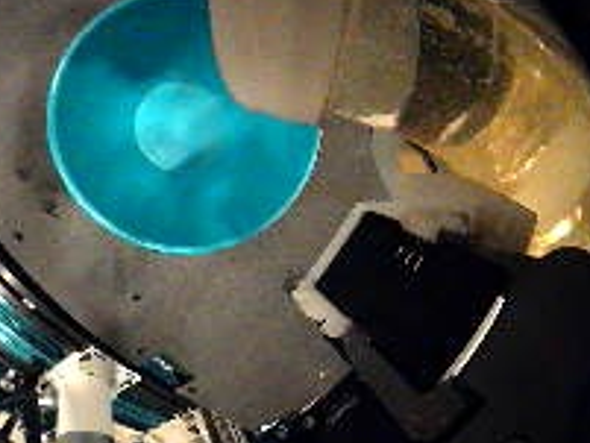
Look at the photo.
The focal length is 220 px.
Range to the point at (x=139, y=321)?
=> Approx. 18.3 cm
The point at (x=151, y=353) is how far from the camera?
=> Approx. 19.7 cm
If I'm looking through this camera, how far away is the point at (x=77, y=221)?
=> Approx. 13.4 cm
